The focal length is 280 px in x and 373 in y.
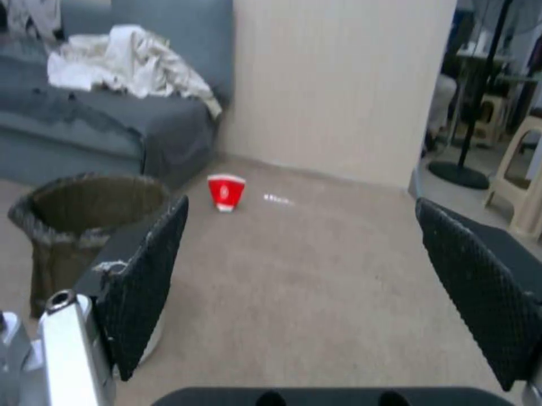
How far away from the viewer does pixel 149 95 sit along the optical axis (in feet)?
3.89

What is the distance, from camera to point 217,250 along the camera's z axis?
0.89 metres

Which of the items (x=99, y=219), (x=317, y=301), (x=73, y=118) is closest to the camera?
(x=99, y=219)

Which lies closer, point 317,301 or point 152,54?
point 317,301

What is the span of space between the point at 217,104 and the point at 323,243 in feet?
2.51

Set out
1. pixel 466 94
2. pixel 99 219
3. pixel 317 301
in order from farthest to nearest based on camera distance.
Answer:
pixel 466 94 → pixel 317 301 → pixel 99 219

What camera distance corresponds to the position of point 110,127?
2.970 ft

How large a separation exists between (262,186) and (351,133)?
0.56 m

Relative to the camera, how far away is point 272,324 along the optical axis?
2.225 ft

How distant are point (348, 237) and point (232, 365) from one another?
64.3cm

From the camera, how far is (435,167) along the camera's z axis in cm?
193.8

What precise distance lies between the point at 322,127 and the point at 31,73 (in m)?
1.35

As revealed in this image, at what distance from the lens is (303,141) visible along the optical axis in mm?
1575

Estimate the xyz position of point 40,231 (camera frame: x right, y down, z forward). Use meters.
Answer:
(-0.320, 0.024, 0.379)

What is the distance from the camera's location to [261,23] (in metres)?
1.44

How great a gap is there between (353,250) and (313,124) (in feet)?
2.35

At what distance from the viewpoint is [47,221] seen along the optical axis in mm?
498

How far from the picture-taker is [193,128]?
3.942ft

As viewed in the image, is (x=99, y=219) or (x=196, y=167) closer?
(x=99, y=219)

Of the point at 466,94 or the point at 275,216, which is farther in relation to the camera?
the point at 466,94

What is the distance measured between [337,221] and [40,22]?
1684 mm

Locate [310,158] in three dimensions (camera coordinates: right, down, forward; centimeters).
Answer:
(22.4, -21.6, 159.6)

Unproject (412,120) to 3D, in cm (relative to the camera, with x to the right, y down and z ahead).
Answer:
(74.4, -34.9, 145.5)
